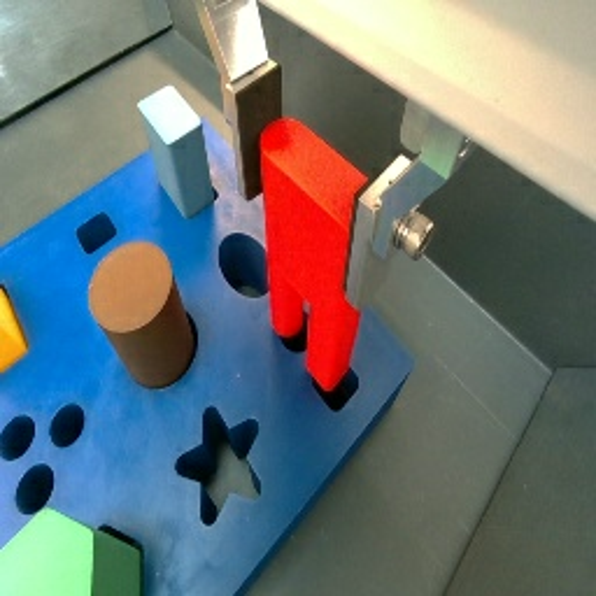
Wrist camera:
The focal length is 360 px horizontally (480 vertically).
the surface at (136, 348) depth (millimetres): 177
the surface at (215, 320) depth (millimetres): 227
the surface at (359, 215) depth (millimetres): 107
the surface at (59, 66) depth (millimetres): 389
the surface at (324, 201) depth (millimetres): 128
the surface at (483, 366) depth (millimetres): 272
